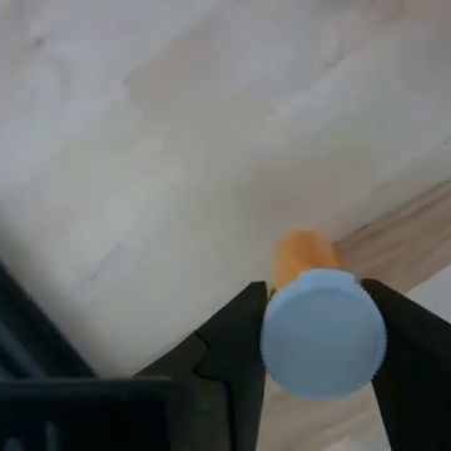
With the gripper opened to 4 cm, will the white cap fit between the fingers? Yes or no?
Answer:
yes
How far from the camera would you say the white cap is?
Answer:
around 8.4 cm
